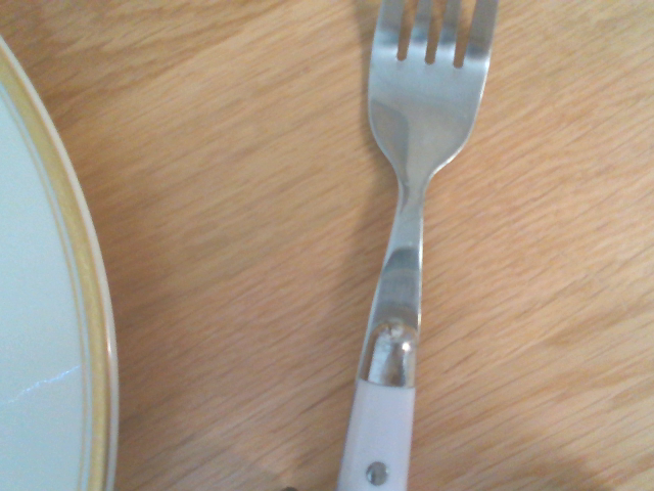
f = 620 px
Tell me the distance between the camera and the surface at (462, 210). (in metres)
Roughly 0.149 m.
How far from the camera would you say the surface at (475, 41) is, in metres?
I'd estimate 0.145 m.
Could you tell me how far apart the surface at (236, 406) and the surface at (341, 437) really are, in metres?
The distance is about 0.026 m.
What's the distance from my viewpoint to the surface at (414, 206), in metres?
About 0.144 m.
